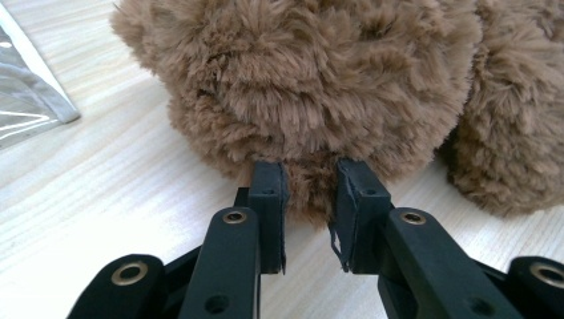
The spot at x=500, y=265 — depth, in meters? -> 0.151 m.
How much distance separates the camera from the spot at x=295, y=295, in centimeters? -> 13.7 cm or so.
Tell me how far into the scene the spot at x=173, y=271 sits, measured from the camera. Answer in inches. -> 2.5 in, roughly.
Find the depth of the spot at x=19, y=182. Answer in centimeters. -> About 16.0 cm from the camera.
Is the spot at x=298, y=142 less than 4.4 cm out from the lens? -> no
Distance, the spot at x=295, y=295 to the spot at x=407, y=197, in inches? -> Roughly 3.4 in in a straight line.
